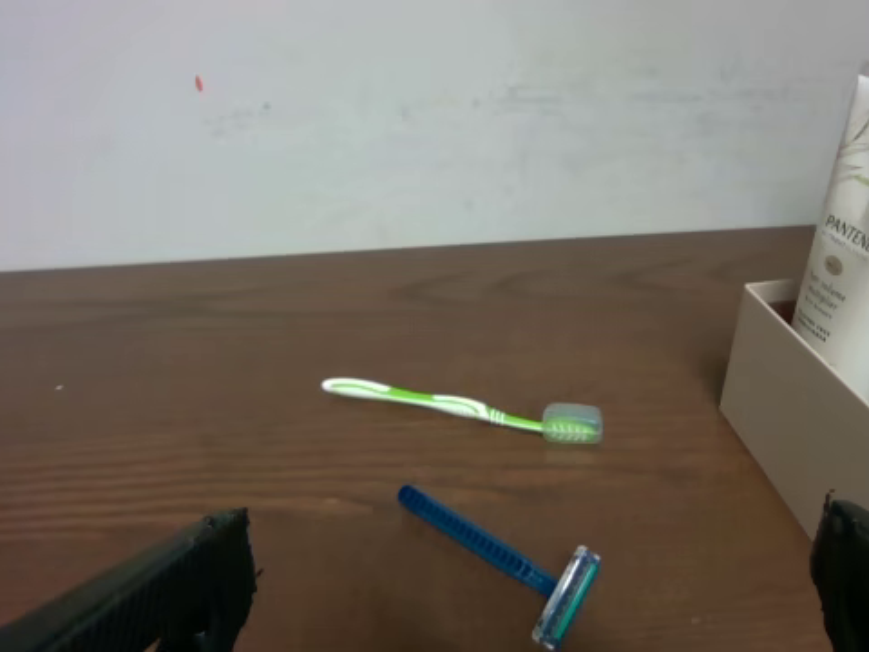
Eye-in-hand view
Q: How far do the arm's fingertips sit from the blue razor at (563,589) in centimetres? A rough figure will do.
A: Approximately 18cm
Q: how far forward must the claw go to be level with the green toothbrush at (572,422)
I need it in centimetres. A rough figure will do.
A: Approximately 22cm
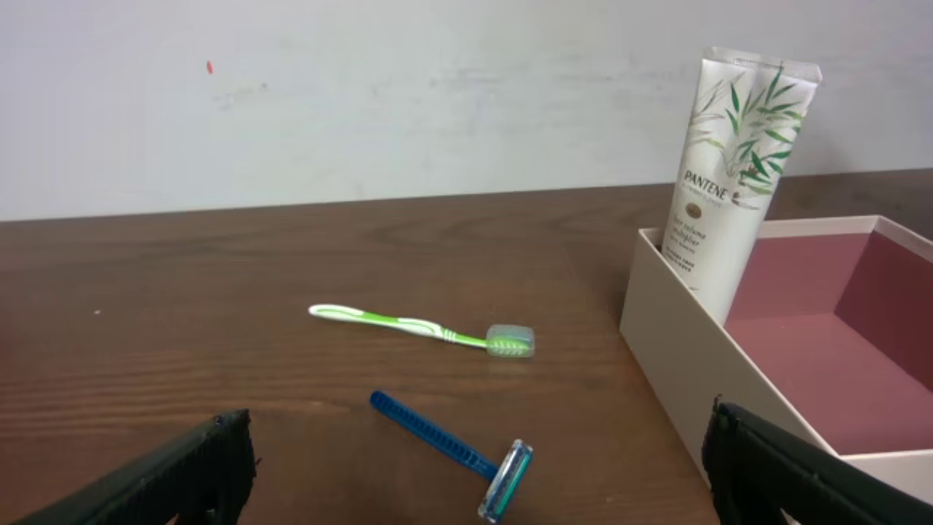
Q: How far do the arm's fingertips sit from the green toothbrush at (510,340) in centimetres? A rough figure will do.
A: Approximately 26cm
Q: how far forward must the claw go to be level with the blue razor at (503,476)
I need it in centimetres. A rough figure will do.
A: Approximately 11cm
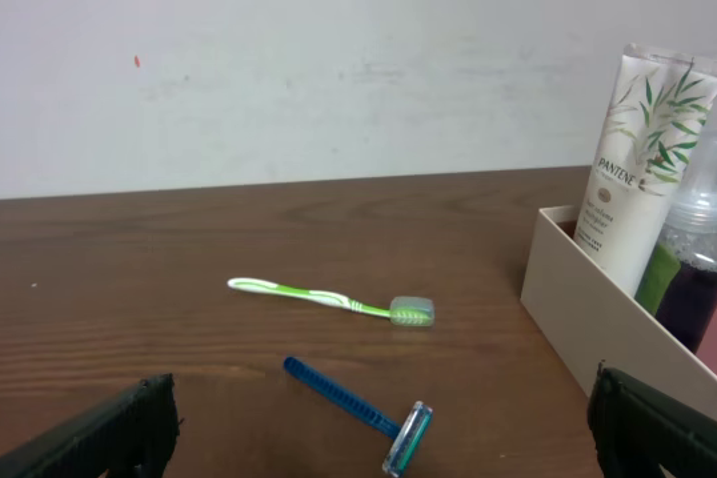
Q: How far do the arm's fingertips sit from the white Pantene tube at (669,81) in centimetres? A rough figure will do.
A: Approximately 25cm
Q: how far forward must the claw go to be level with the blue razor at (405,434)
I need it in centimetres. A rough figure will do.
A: Approximately 11cm
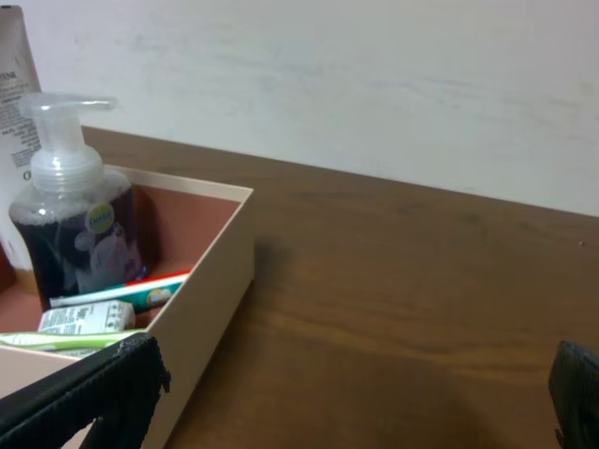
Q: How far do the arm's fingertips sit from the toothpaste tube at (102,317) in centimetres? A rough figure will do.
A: Approximately 25cm
